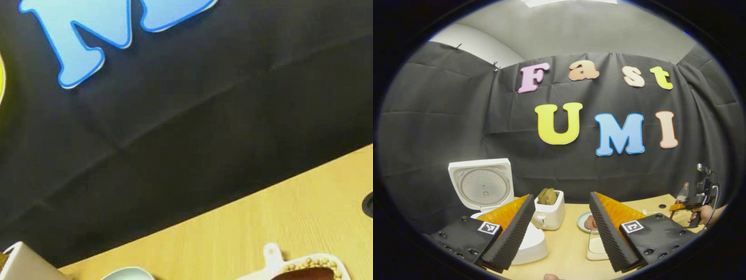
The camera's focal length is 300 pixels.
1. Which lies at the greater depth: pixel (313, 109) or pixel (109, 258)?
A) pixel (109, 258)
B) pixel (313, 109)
A
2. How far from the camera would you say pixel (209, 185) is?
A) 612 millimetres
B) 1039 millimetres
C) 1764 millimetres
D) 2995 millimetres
A
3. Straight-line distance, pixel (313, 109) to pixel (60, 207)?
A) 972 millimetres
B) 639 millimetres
B
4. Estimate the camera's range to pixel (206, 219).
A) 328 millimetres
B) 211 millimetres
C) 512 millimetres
C
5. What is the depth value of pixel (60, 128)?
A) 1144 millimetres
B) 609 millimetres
B
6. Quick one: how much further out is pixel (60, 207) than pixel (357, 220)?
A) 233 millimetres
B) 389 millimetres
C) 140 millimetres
B
